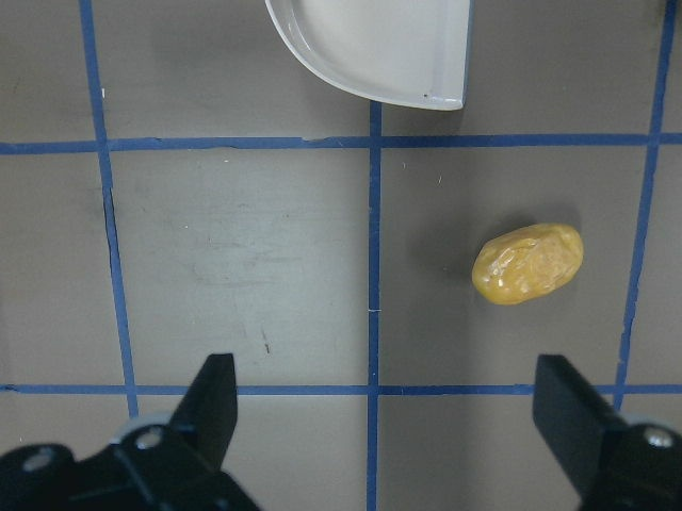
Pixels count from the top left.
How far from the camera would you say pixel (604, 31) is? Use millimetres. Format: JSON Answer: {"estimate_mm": 417}
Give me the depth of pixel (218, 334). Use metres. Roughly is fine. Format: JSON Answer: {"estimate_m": 0.45}
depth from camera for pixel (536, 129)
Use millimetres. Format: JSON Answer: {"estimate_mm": 429}
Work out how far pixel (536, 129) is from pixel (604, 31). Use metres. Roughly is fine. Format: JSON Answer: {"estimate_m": 0.10}
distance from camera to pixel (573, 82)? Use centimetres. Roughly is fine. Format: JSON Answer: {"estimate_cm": 42}
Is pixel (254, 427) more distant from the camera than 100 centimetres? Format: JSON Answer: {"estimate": false}
